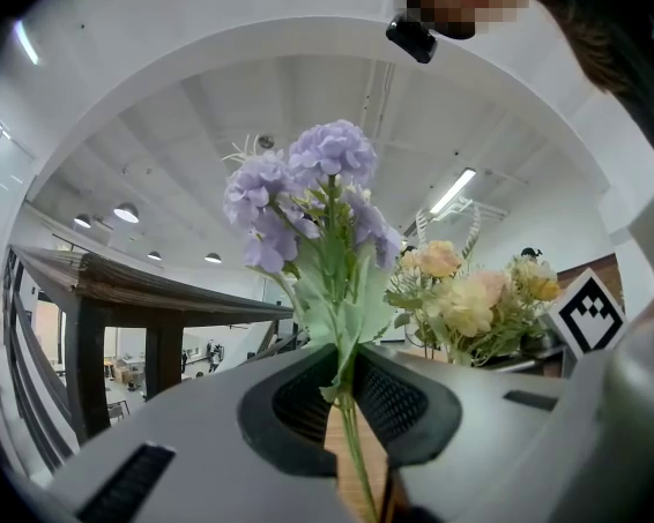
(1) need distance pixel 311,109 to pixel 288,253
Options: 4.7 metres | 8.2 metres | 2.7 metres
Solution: 2.7 metres
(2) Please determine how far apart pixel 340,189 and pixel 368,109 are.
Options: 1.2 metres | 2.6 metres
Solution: 2.6 metres
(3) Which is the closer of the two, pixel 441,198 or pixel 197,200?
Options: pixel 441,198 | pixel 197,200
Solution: pixel 441,198
